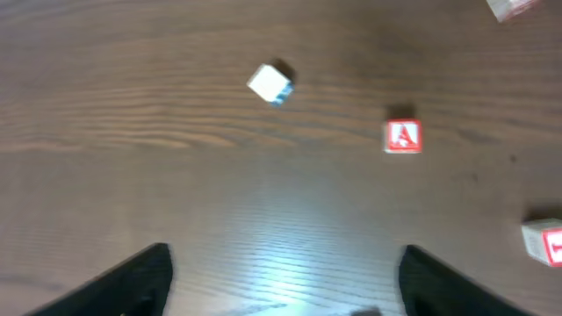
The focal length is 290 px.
To open up the sideways distance to the cube at 541,231, should the arm shift right or left as seen by the wrist camera?
Answer:
left
To shift a digital zoom from framing the block at 402,130 to framing the cube at 541,231, which horizontal direction must the view pan in the image, right or left?
Answer:
right
If a gradient fades the image to black at its bottom edge, which of the cube at 541,231 or the block at 402,130 would be dimmed more?
Answer:
the cube
Nudging the block at 402,130 sideways with fingers on its right side in the camera's view: toward the gripper or away from the gripper?
Answer:
toward the gripper
